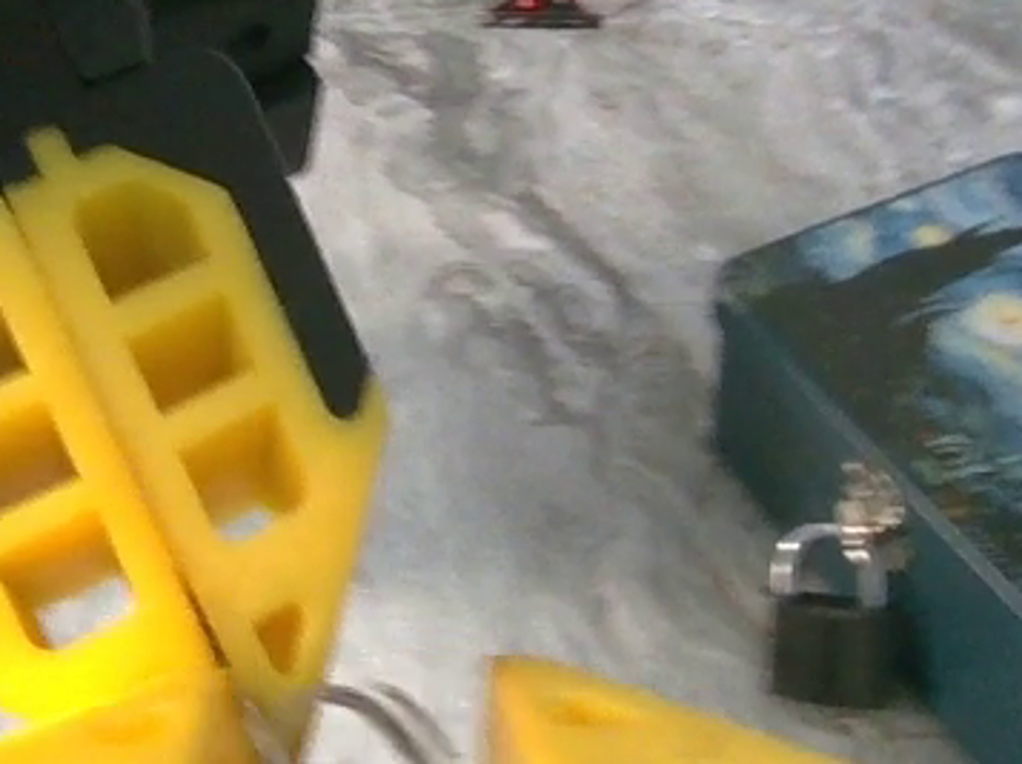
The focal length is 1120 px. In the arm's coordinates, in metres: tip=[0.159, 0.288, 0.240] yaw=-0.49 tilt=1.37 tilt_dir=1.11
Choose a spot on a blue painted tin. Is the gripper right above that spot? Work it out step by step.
Blue painted tin: at (1006, 339)
Where the gripper would land: below the picture
Gap right in the picture ≈ 0.160 m
Gap up in the picture ≈ 0.180 m
Picture right, in the arm's axes = (cos(yaw), sin(yaw)) = (cos(-0.49), sin(-0.49)) = (0.882, -0.471)
Picture up, in the arm's axes = (-sin(yaw), cos(yaw)) = (0.471, 0.882)
Move = gap right × picture right + gap up × picture up = 0.160 × (0.882, -0.471) + 0.180 × (0.471, 0.882) = (0.226, 0.083) m
Goal = tip + move = (0.159, 0.288) + (0.226, 0.083) = (0.385, 0.371) m
Distance to move = √(0.226² + 0.083²) = 0.241 m
Lined up (within 0.02 m)? 0.241 ≥ 0.02, so no
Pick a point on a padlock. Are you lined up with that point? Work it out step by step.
Padlock: at (834, 639)
Where the gripper would land: below the picture
Gap right in the picture ≈ 0.103 m
Gap up in the picture ≈ 0.128 m
Picture right, in the arm's axes = (cos(yaw), sin(yaw)) = (cos(-0.49), sin(-0.49)) = (0.882, -0.471)
Picture up, in the arm's axes = (-sin(yaw), cos(yaw)) = (0.471, 0.882)
Move = gap right × picture right + gap up × picture up = 0.103 × (0.882, -0.471) + 0.128 × (0.471, 0.882) = (0.151, 0.064) m
Goal = tip + move = (0.159, 0.288) + (0.151, 0.064) = (0.310, 0.352) m
Distance to move = √(0.151² + 0.064²) = 0.164 m
Lined up (within 0.02 m)? 0.164 ≥ 0.02, so no
